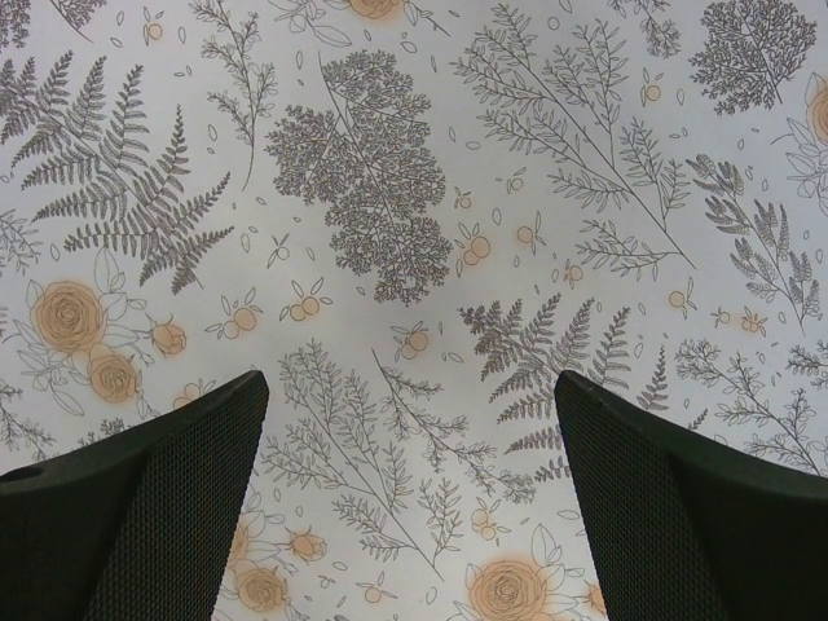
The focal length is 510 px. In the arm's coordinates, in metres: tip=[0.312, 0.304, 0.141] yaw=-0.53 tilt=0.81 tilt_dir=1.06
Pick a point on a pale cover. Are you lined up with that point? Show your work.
Pale cover: pixel (388, 194)
Where the gripper would land, going straight down: (417, 337)
Error right in the picture ~ -0.015 m
Error up in the picture ~ 0.076 m
Picture right, in the arm's axes = (cos(yaw), sin(yaw)) = (cos(-0.53), sin(-0.53)) = (0.863, -0.506)
Picture up, in the arm's axes = (-sin(yaw), cos(yaw)) = (0.506, 0.863)
Move = error right * picture right + error up * picture up = -0.015 * (0.863, -0.506) + 0.076 * (0.506, 0.863) = (0.026, 0.073) m
New position = tip + move = (0.312, 0.304) + (0.026, 0.073) = (0.338, 0.377) m
Length of the move = sqrt(0.026**2 + 0.073**2) = 0.077 m
Lined up (within 0.02 m)? 0.077 >= 0.02, so no
